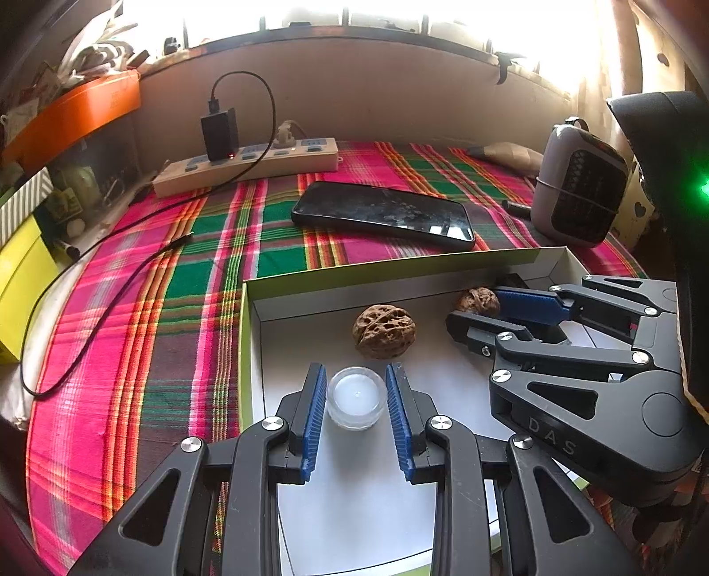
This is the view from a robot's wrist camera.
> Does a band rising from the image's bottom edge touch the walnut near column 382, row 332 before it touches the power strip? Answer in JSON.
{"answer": "yes"}
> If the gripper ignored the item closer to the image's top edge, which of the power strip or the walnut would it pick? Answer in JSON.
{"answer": "the walnut"}
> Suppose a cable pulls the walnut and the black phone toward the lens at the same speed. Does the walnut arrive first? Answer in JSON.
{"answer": "yes"}
